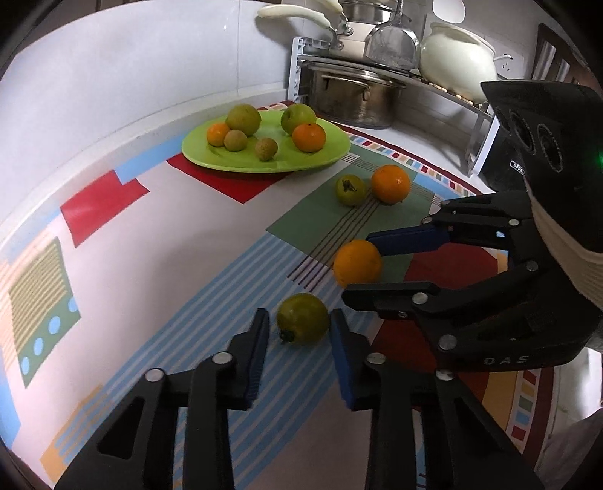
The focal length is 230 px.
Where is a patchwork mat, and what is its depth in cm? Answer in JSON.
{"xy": [113, 271], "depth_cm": 14.3}
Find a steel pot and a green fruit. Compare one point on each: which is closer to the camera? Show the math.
Steel pot: pixel (351, 98), depth ≈ 34.1 cm
Green fruit: pixel (302, 319), depth ≈ 11.3 cm
Compare the depths: 11.3 < 34.1
Closer: green fruit
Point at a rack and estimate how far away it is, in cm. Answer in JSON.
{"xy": [298, 64], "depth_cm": 34.7}
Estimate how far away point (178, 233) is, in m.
0.174
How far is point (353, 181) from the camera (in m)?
0.197
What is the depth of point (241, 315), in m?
0.135
